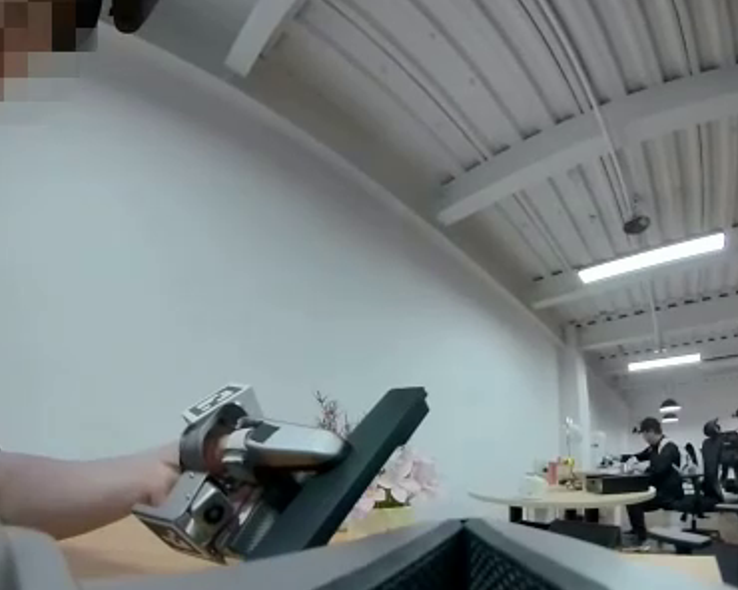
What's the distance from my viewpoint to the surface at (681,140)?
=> About 141 cm.
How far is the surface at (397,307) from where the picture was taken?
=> About 213 cm.
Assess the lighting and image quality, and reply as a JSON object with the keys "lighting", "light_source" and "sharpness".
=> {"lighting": "bright and even", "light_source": "ceiling strip lights visible", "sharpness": "somewhat soft, with little fine detail in the background"}
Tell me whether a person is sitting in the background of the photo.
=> Yes, on the right.
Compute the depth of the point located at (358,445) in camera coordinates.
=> About 21 cm.
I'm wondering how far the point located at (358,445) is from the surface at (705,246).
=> About 276 cm.
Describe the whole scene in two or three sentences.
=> The view is a tilted, wide-angle look across a bright indoor workspace with a plain pale wall and a ribbed ceiling with beams. In the foreground, an arm reaches in from the left to a silver and black device beside a dark slanted panel, with pink flowers behind it. Farther back on the right, someone in dark clothes sits near a round table and office chairs.
